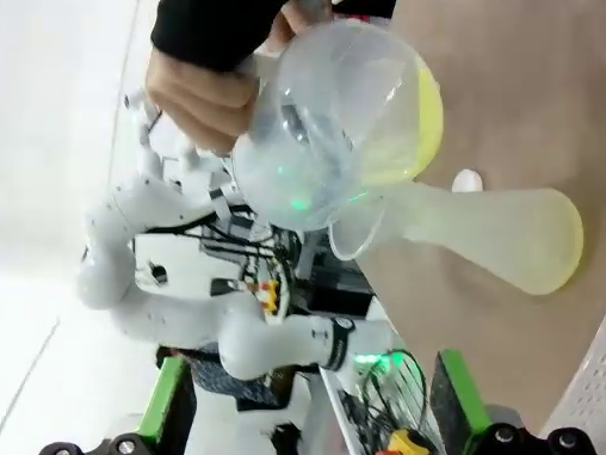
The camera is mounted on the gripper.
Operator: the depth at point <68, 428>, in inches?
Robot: 95in
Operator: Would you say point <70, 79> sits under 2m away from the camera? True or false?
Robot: false
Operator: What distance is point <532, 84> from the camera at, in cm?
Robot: 44cm
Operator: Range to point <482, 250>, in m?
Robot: 0.34m
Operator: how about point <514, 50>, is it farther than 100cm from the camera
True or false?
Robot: false
